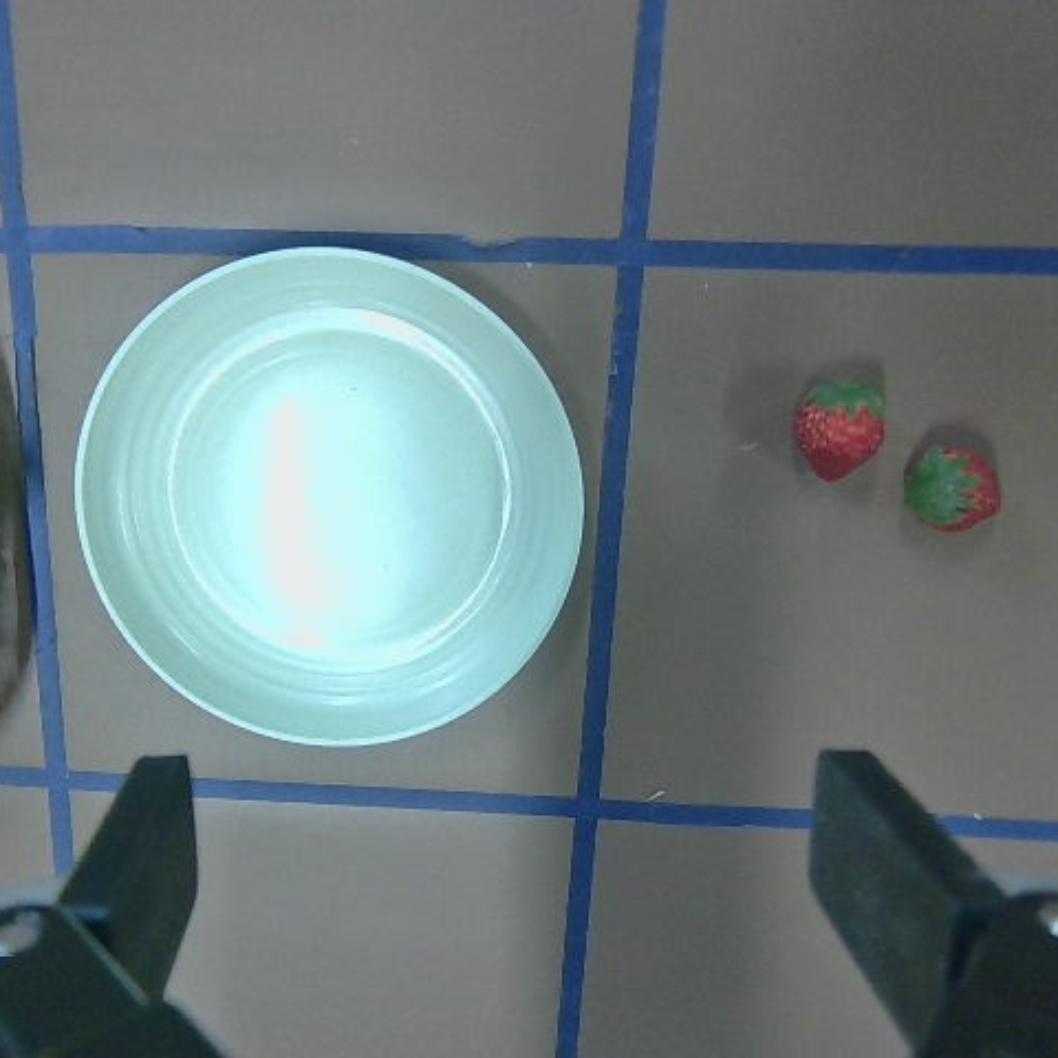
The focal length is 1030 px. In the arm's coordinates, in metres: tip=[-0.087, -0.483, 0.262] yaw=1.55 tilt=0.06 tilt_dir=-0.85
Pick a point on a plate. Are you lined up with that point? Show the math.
Plate: at (329, 468)
Spot straight below the gripper: (501, 464)
Error right in the picture: about -0.069 m
Error up in the picture: about -0.001 m
Picture right, in the arm's axes = (cos(yaw), sin(yaw)) = (cos(1.55), sin(1.55)) = (0.021, 1.000)
Picture up, in the arm's axes = (-sin(yaw), cos(yaw)) = (-1.000, 0.021)
Move = error right * picture right + error up * picture up = -0.069 * (0.021, 1.000) + (-0.001) * (-1.000, 0.021) = (0.000, -0.069) m
New position = tip + move = (-0.087, -0.483) + (0.000, -0.069) = (-0.087, -0.552) m
Distance to move = sqrt(0.000^2 + (-0.069)^2) = 0.069 m
Lined up (within 0.02 m)? 0.069 >= 0.02, so no
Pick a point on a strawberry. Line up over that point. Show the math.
Strawberry: at (838, 424)
Spot straight below the gripper: (501, 464)
Error right in the picture: about 0.123 m
Error up in the picture: about 0.017 m
Picture right, in the arm's axes = (cos(yaw), sin(yaw)) = (cos(1.55), sin(1.55)) = (0.021, 1.000)
Picture up, in the arm's axes = (-sin(yaw), cos(yaw)) = (-1.000, 0.021)
Move = error right * picture right + error up * picture up = 0.123 * (0.021, 1.000) + 0.017 * (-1.000, 0.021) = (-0.014, 0.123) m
New position = tip + move = (-0.087, -0.483) + (-0.014, 0.123) = (-0.101, -0.360) m
Distance to move = sqrt((-0.014)^2 + 0.123^2) = 0.124 m
Lined up already (within 0.02 m)? 0.124 >= 0.02, so no
